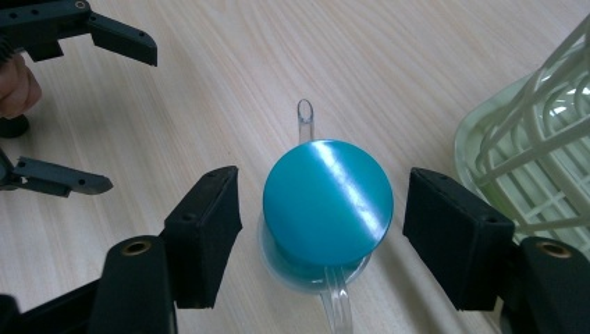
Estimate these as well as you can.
Depth reading at the spot at pixel (484, 80)?
(A) 0.25 m
(B) 0.10 m
(C) 0.16 m
(A) 0.25 m

What's the straight distance from the spot at pixel (252, 22) over to the spot at pixel (21, 32)?
(A) 0.30 m
(B) 0.16 m
(B) 0.16 m

Determine whether the spot at pixel (16, 146) or the spot at pixel (237, 285) is closer to the camera.
(A) the spot at pixel (16, 146)
(B) the spot at pixel (237, 285)
(B) the spot at pixel (237, 285)

What is the depth value of the spot at pixel (400, 117)?
(A) 0.24 m
(B) 0.41 m
(A) 0.24 m

What's the distance to the spot at pixel (252, 22) from the camera position?
(A) 0.77 m
(B) 0.46 m
(C) 0.16 m
(D) 0.27 m
(D) 0.27 m

Report the depth value at the spot at pixel (21, 32).
(A) 0.09 m
(B) 0.17 m
(B) 0.17 m

depth of the spot at pixel (377, 75)
(A) 0.47 m
(B) 0.14 m
(C) 0.25 m
(C) 0.25 m

